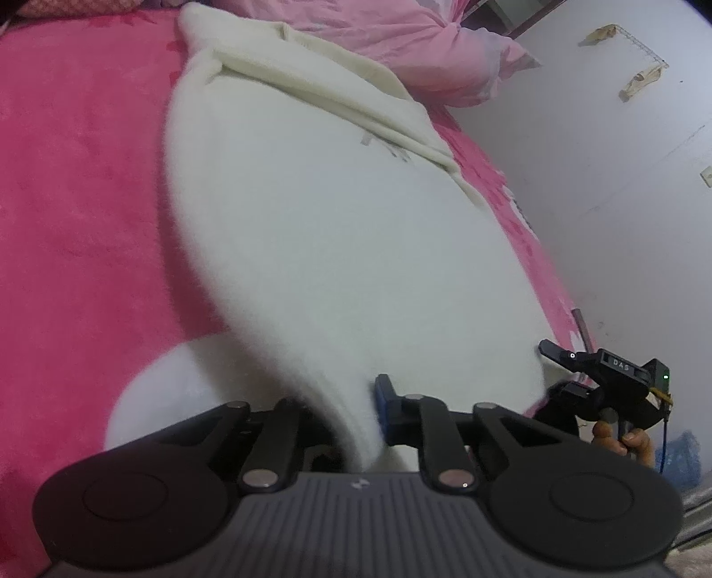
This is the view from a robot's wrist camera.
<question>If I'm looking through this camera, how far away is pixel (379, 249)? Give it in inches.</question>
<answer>about 9.0 inches</answer>
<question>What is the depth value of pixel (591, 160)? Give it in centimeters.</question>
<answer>about 119.2 centimeters</answer>
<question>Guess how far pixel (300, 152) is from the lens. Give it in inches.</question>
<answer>about 9.0 inches</answer>
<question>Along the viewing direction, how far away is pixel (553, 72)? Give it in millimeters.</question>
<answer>about 1271 millimeters</answer>
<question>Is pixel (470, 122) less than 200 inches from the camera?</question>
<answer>yes</answer>
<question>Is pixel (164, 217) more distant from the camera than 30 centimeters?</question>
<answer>no</answer>
